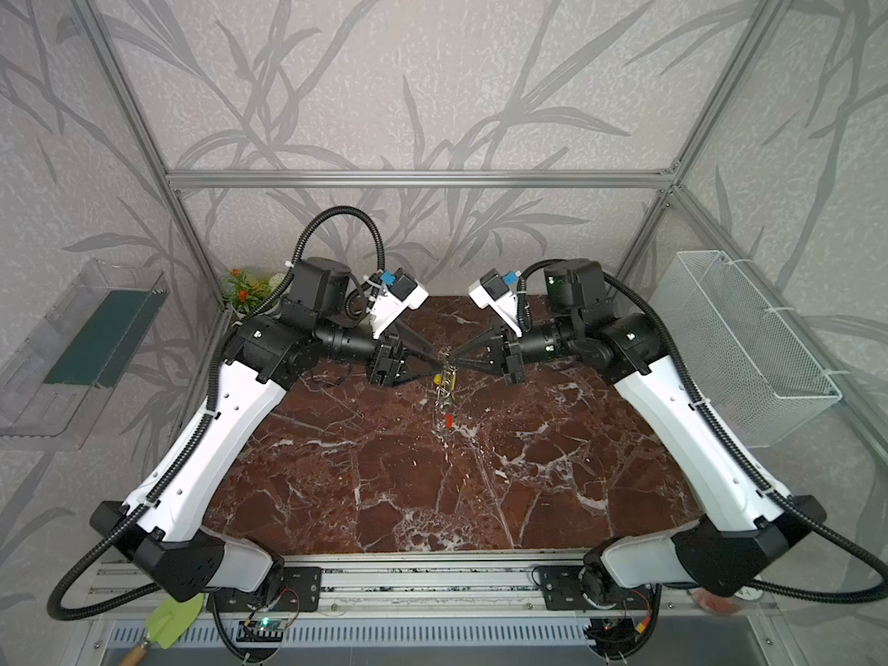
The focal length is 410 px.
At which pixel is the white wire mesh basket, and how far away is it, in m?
(760, 379), 0.622 m
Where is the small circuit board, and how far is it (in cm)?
(257, 630), 73.2 cm
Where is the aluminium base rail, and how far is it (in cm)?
(447, 596), 74.4 cm
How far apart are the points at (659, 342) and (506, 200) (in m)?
0.661
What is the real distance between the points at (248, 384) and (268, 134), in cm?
69.1
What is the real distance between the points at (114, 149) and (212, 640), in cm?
93.9
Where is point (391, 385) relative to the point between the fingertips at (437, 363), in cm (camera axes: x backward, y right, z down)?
4.7, -6.5, 2.6
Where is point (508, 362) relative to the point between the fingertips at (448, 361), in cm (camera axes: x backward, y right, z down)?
5.9, 7.3, -0.2
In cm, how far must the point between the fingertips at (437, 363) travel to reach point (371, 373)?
11.0
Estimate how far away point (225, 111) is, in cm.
86.3
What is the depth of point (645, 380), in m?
0.449
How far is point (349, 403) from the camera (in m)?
1.005
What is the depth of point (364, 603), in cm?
74.1
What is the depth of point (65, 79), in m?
0.701
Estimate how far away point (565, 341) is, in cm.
54.2
